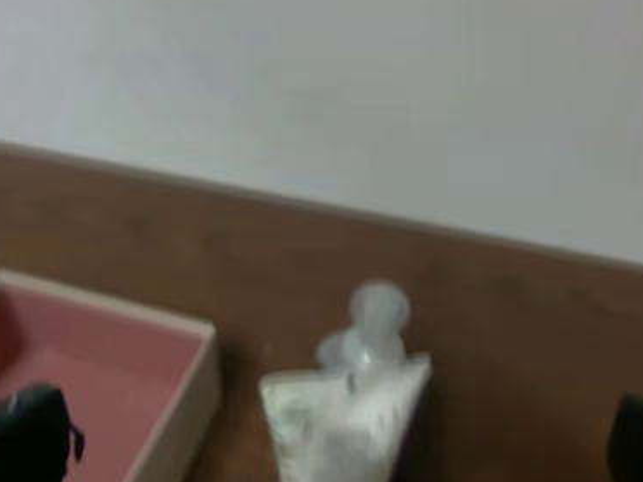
The Pantene tube at pixel (x=339, y=413) within 10 cm of the fingers' ends? (yes/no) No
